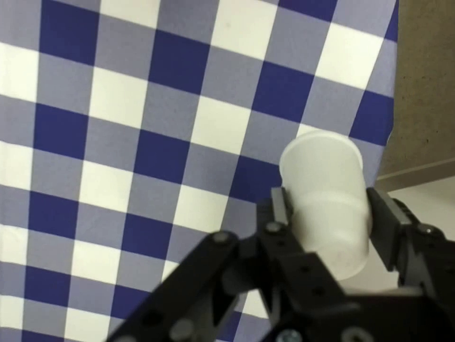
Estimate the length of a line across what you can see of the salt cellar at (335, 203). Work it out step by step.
True span ≈ 3.4 cm
Edge pixels: (291, 210), (367, 198)
Span in the image = √((367 - 291)² + (210 - 198)²) = 77 px
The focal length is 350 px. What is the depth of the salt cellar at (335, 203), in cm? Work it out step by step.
Distance = focal length × true span / span in the image = 350 × 3.4 / 77 = 15.5 cm
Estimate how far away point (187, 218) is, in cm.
32.0
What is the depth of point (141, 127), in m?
0.293
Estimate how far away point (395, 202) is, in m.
0.154
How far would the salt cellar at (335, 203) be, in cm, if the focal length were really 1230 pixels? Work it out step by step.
Distance = focal length × true span / span in the image = 1230 × 3.4 / 77 = 54.3 cm
